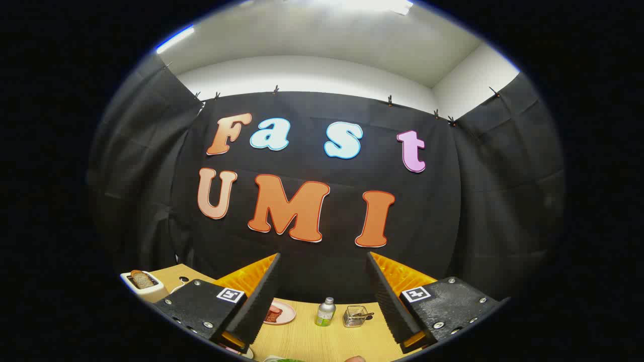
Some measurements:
Work out how far pixel (284, 121) is from pixel (435, 96). (in cm) Round it. Leave out the unit.
Answer:
154
Estimate depth: pixel (447, 175). (in cm) Round it. Leave out the unit.
Answer:
84
Tell me how far into the scene pixel (284, 121) sits, measured from the camera. (in cm) Round it. Leave out the unit.
Answer:
89
Distance, pixel (305, 83) to pixel (390, 223)? (in cm) Round it. Leave out the unit.
Answer:
129
Compared with pixel (252, 192), is pixel (305, 83) closer to the camera? True or false?
Answer:
False.
